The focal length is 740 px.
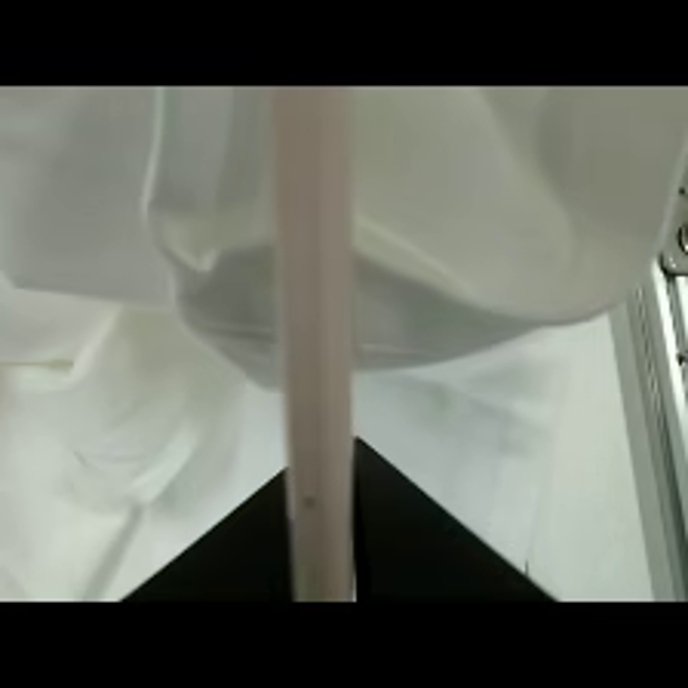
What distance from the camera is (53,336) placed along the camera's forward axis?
0.250 meters

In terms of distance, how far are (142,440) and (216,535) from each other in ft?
0.598

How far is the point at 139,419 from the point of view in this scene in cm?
25.6

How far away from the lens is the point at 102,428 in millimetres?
251

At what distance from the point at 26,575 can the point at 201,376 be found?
8.6 centimetres

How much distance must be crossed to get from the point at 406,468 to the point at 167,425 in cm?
9.3

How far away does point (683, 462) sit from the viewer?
1.033ft

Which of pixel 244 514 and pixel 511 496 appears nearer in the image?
pixel 244 514

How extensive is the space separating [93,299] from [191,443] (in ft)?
0.198

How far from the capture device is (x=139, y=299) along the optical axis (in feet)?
0.813

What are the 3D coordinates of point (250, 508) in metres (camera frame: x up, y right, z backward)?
(-0.018, -0.008, -0.086)

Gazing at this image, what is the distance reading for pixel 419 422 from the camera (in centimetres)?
29.1

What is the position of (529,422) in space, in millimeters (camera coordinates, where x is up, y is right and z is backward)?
(-28, 87, -307)

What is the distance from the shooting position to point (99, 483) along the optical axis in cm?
24.8

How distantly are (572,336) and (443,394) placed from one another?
0.230 feet

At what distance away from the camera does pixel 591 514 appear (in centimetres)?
30.7

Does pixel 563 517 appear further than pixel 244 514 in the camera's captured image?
Yes

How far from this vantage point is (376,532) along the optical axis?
0.082 meters

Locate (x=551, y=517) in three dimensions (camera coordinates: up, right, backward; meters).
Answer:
(-0.066, 0.094, -0.301)

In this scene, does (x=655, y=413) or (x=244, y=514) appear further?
(x=655, y=413)

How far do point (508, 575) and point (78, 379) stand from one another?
0.206 meters
